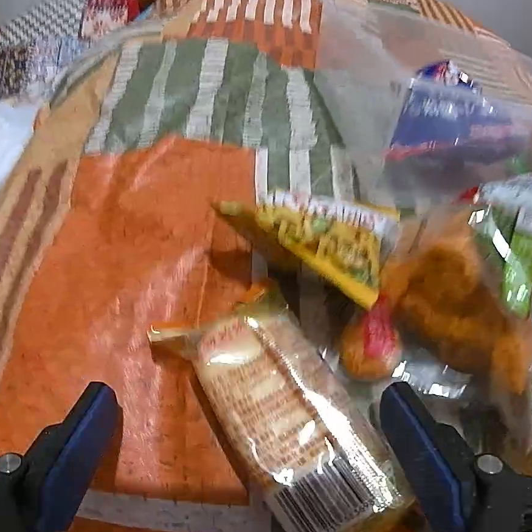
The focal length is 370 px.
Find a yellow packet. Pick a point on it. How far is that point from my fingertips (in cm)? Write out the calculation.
Where the fingertips would meet: at (250, 383), depth ~ 13.1 cm
Yellow packet: at (338, 237), depth ~ 13.0 cm
Forward = object depth - fingertip depth = 13.0 - 13.1 = -0.1 cm
Right of the fingertips ~ 3.2 cm
Down from the fingertips ~ -5.2 cm
Straight-line distance = sqrt(forward**2 + right**2 + down**2) = sqrt((-0.1)**2 + 3.2**2 + (-5.2)**2) = 6.1 cm
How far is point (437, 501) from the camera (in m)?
0.065
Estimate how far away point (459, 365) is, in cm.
10.8
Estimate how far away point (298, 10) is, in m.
0.392
